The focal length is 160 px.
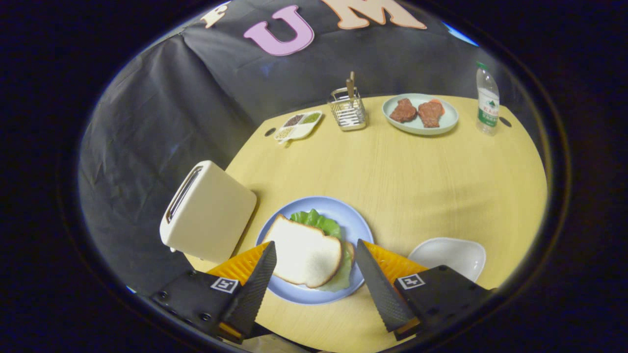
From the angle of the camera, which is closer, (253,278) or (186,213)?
(253,278)

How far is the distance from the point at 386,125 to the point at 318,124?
0.22 meters

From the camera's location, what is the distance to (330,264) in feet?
0.62

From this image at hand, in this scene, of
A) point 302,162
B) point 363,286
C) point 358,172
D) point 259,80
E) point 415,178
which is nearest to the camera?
point 363,286

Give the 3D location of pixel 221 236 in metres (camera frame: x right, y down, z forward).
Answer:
(-0.208, 0.130, 0.280)

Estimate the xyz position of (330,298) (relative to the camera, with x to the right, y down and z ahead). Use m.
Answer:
(0.017, 0.183, 0.166)

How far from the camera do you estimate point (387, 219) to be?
224 millimetres

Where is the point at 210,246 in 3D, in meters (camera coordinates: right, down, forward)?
(-0.226, 0.153, 0.255)

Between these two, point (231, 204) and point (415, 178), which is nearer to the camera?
point (415, 178)

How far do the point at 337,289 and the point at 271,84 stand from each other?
0.83 meters

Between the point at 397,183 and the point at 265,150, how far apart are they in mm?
431

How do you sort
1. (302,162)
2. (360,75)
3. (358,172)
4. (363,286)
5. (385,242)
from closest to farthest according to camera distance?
(363,286)
(385,242)
(358,172)
(302,162)
(360,75)

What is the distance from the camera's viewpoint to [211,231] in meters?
0.26

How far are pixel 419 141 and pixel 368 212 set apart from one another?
0.21 meters

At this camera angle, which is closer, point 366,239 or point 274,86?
point 366,239

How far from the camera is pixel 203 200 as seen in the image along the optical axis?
251 mm

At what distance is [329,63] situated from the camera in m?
0.44

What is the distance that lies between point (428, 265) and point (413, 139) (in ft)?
0.93

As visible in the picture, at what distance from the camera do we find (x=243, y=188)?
0.34 metres

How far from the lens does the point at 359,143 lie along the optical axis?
13.92 inches

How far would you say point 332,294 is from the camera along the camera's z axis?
0.562 ft

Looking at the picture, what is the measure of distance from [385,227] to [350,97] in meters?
0.32

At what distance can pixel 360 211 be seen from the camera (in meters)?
0.26
